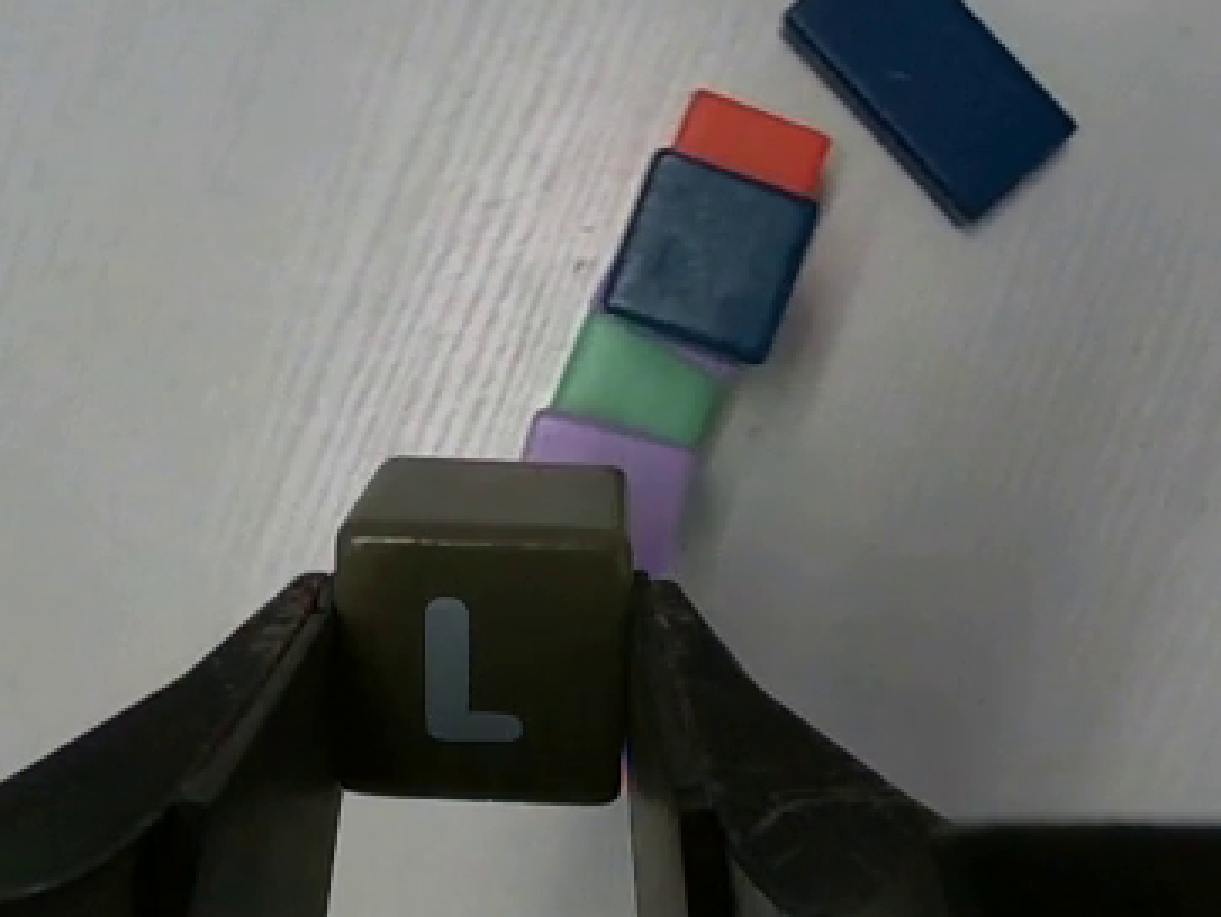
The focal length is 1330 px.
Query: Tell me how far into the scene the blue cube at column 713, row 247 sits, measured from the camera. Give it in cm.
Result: approx. 22 cm
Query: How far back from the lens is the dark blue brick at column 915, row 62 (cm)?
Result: approx. 28 cm
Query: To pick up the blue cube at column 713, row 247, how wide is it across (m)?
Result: approx. 0.03 m
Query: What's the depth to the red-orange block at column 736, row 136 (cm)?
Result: approx. 27 cm
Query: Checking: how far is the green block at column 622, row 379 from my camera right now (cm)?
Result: approx. 27 cm
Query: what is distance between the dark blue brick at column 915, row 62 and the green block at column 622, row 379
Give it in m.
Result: approx. 0.09 m
